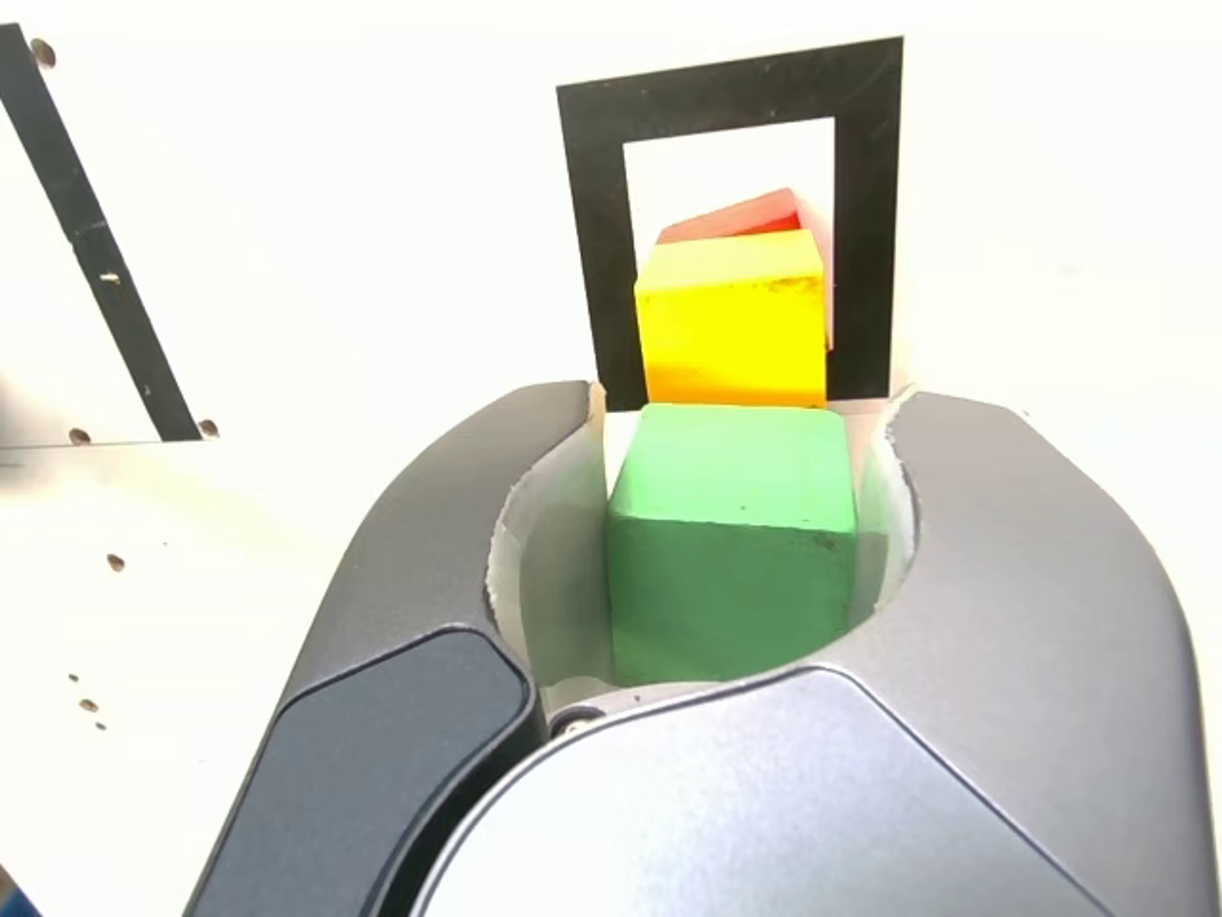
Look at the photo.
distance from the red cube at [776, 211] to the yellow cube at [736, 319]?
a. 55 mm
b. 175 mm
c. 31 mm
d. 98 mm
a.
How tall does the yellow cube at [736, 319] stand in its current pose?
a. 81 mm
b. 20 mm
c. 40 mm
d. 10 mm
a.
